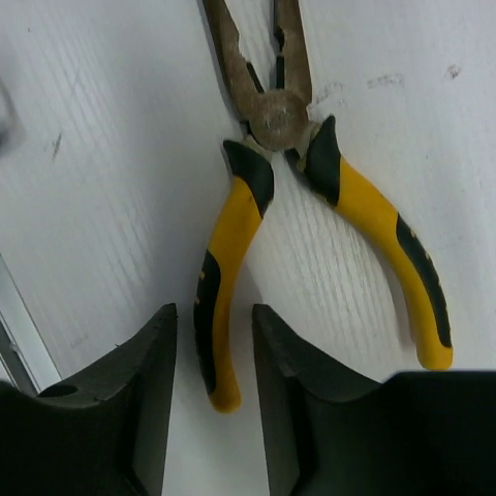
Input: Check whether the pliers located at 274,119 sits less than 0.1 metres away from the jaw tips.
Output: yes
